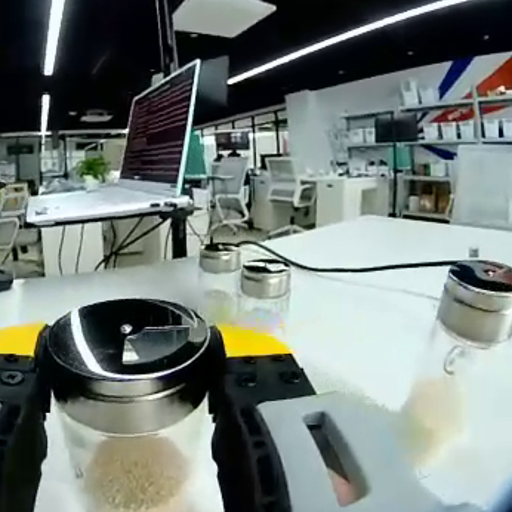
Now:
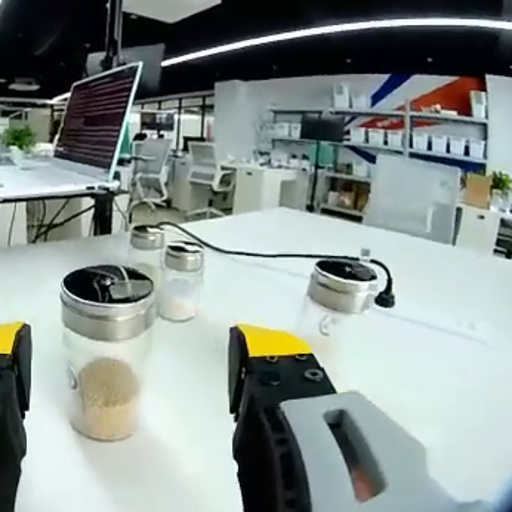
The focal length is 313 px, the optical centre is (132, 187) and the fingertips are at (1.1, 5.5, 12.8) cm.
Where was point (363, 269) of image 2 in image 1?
[511, 273]
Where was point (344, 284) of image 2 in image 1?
[491, 299]
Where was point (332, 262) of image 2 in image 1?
[460, 264]
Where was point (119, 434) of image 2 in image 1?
out of view
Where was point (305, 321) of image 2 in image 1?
[431, 358]
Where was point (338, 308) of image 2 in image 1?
[478, 336]
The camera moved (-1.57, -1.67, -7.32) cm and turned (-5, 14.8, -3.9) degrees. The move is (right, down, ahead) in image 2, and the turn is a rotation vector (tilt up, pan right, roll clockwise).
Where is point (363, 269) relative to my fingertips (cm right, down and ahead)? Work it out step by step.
In image 1: (511, 273)
Lens distortion: too large to triangulate
Depth by eye ≈ 18.2 cm
Right of the camera ≈ 17.5 cm
Down from the camera ≈ 6.2 cm
From the fingertips = (right, down, depth) - fingertips = (17.5, 6.2, 18.2) - (1.1, 5.5, 12.8) = (16.4, 0.7, 5.4) cm
Would closing now pinch that exact spot? no
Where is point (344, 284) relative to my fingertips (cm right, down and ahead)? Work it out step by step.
In image 1: (491, 299)
Lens distortion: too large to triangulate
Depth by eye ≈ 16.8 cm
Right of the camera ≈ 14.3 cm
Down from the camera ≈ 6.6 cm
From the fingertips = (right, down, depth) - fingertips = (14.3, 6.6, 16.8) - (1.1, 5.5, 12.8) = (13.2, 1.1, 4.0) cm
Would closing now pinch that exact spot? no
